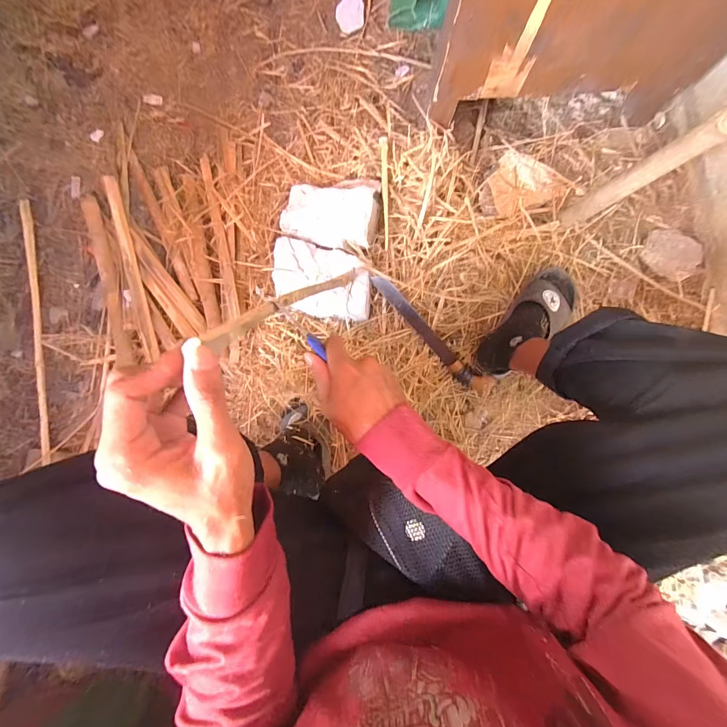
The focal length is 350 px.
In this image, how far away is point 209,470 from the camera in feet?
0.663

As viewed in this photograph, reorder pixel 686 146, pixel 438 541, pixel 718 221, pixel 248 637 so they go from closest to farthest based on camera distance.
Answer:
pixel 248 637, pixel 438 541, pixel 686 146, pixel 718 221

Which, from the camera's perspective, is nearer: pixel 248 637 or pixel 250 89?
pixel 248 637

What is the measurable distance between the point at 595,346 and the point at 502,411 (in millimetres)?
303

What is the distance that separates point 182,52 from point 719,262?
1.296 m

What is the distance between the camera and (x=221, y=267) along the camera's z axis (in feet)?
2.544

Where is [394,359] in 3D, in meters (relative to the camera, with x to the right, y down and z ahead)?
(0.065, -0.008, 0.742)

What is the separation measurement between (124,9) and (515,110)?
1.020 meters

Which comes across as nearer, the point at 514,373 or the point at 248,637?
the point at 248,637

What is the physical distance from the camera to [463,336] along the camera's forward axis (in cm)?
73.0

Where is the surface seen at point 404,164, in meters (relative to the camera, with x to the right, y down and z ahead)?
(0.083, -0.405, 0.718)

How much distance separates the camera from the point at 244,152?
831 mm

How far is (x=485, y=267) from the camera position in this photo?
728mm

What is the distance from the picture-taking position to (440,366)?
74.6 centimetres

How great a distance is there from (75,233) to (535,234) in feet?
3.438

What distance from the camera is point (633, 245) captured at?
733mm

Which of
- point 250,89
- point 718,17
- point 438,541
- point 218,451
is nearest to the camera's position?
point 218,451

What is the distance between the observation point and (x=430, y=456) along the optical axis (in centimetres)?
31.0

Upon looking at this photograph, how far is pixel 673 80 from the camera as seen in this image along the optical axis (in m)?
0.715

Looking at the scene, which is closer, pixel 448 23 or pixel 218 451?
pixel 218 451

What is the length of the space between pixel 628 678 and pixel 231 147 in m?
1.044

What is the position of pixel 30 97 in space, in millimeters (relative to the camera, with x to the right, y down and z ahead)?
(-825, -659, 874)

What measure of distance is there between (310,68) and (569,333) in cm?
86.2
